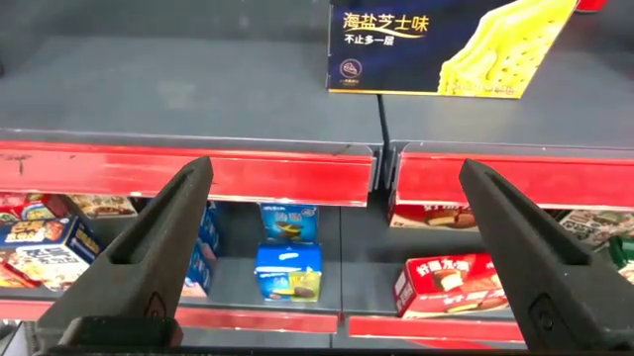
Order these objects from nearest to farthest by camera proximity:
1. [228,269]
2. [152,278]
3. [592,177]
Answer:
[152,278], [592,177], [228,269]

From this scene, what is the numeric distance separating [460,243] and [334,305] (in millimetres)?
272

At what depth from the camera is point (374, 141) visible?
235 millimetres

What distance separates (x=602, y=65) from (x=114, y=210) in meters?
0.766

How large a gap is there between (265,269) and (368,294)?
20.5 cm

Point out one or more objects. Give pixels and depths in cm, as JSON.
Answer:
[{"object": "blue box", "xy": [447, 44], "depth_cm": 23.5}]

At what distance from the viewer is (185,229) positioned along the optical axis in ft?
0.313

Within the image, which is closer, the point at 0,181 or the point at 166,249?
the point at 166,249

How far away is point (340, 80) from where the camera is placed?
0.264 m

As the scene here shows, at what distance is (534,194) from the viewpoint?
0.238 m

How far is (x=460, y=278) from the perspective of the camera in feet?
1.559

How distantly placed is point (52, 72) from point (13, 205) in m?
0.438

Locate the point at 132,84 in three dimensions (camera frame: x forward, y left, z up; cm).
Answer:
(27.6, 15.8, 7.9)

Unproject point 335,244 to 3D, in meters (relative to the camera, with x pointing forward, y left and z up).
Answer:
(0.623, -0.040, -0.134)

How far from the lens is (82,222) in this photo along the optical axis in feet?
1.611

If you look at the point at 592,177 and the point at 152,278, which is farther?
the point at 592,177

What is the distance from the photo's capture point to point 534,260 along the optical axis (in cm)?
8.2

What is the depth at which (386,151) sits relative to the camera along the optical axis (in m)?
0.238
